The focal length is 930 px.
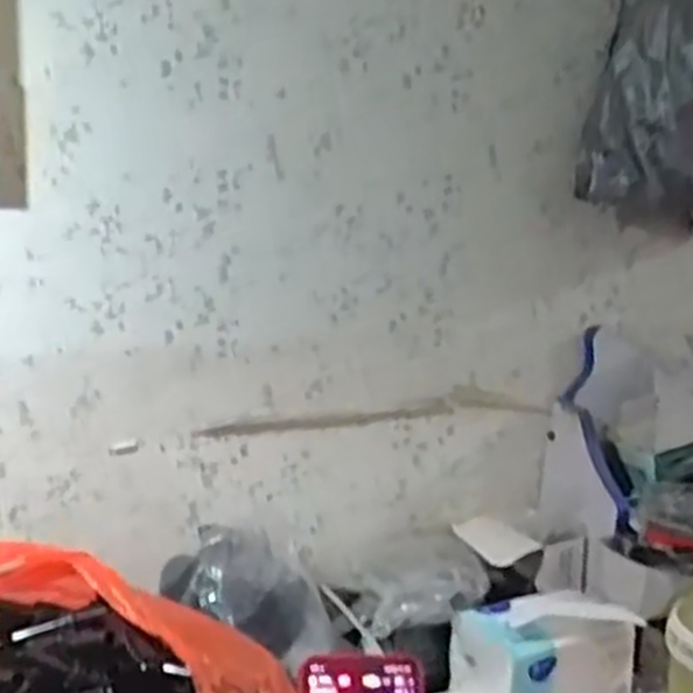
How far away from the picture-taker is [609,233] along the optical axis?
1.020 m

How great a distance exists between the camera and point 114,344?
32.65 inches

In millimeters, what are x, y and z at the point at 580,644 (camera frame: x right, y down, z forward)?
(206, 263, 811)

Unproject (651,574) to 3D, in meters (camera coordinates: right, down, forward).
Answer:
(0.283, 0.212, 0.861)

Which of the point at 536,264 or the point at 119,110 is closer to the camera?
the point at 119,110

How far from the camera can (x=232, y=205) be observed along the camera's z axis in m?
0.843

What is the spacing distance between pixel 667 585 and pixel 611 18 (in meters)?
0.553

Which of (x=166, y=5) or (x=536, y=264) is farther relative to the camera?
(x=536, y=264)

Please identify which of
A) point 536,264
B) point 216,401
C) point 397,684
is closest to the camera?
point 397,684

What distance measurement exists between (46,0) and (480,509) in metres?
0.655

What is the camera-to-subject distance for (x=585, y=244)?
1.019 metres

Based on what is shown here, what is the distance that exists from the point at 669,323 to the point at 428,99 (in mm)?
373

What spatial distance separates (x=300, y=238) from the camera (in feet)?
2.895

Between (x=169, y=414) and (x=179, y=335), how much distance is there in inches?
2.99

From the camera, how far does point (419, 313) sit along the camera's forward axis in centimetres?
95.4

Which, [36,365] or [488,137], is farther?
[488,137]

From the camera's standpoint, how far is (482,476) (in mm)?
1017

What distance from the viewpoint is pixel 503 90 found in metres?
0.924

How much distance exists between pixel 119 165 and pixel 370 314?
28.2cm

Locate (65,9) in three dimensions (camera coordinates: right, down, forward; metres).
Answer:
(-0.222, -0.265, 0.753)

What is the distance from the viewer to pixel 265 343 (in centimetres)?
89.2

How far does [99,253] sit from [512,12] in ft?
1.469

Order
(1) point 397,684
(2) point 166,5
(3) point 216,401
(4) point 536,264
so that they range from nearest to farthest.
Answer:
(1) point 397,684 < (2) point 166,5 < (3) point 216,401 < (4) point 536,264
